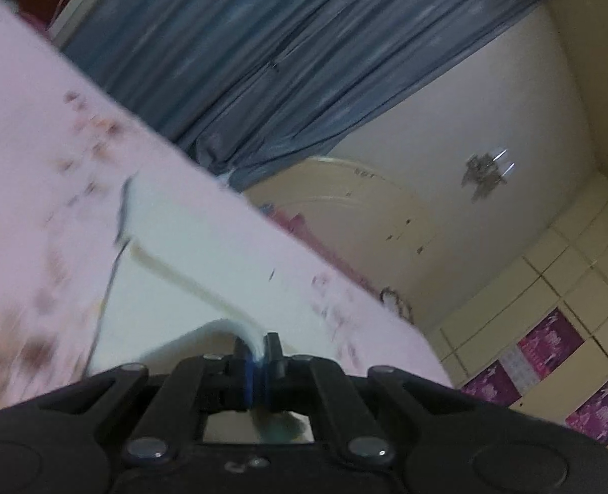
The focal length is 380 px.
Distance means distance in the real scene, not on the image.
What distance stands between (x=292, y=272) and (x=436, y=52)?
1647 millimetres

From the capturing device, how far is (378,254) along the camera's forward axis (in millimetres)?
2336

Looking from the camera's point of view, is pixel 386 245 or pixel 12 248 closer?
pixel 12 248

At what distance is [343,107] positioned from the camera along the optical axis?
177.7 cm

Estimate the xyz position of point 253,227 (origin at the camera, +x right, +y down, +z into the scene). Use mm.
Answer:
(-95, -36, 699)

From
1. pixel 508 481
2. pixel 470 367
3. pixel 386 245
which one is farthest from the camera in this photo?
pixel 470 367

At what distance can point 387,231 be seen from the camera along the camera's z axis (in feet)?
7.429

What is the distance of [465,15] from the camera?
63.67 inches

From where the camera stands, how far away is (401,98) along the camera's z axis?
181.3cm

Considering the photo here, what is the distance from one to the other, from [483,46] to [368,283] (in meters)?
1.654

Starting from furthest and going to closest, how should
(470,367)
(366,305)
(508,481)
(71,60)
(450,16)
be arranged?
1. (470,367)
2. (450,16)
3. (71,60)
4. (366,305)
5. (508,481)

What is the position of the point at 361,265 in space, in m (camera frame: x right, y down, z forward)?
(0.362, 0.117, 2.351)

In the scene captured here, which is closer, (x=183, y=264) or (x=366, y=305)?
(x=183, y=264)

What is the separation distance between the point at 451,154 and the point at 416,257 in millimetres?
718

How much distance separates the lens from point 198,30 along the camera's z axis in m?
1.385

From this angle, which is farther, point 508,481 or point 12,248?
point 12,248

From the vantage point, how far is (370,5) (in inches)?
59.48

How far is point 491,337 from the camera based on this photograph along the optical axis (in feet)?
8.514

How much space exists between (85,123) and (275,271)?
15.29 inches

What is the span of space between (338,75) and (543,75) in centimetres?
150.0

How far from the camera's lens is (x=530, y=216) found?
257.5 centimetres

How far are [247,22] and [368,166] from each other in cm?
99.5

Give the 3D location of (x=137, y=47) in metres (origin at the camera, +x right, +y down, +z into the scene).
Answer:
(-0.697, -0.876, 1.334)
